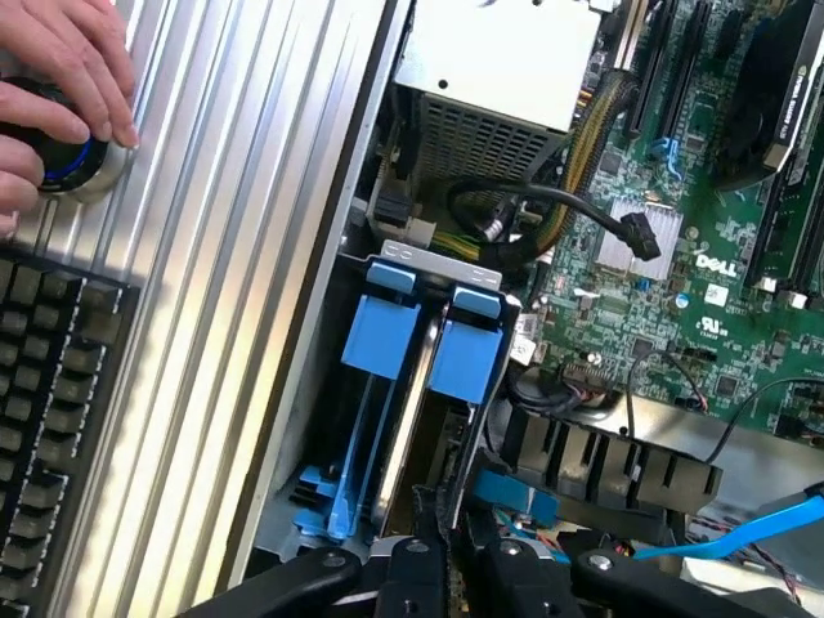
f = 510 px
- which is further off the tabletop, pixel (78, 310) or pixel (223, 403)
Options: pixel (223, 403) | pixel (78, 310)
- pixel (78, 310)
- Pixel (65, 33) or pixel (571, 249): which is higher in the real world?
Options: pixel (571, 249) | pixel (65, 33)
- pixel (65, 33)
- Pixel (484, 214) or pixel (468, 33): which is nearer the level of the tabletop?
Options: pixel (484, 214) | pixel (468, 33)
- pixel (484, 214)
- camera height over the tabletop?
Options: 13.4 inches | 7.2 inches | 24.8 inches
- 13.4 inches
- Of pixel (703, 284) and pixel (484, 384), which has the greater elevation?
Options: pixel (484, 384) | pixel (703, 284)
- pixel (484, 384)
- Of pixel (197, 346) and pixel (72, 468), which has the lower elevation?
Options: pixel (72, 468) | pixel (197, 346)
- pixel (197, 346)
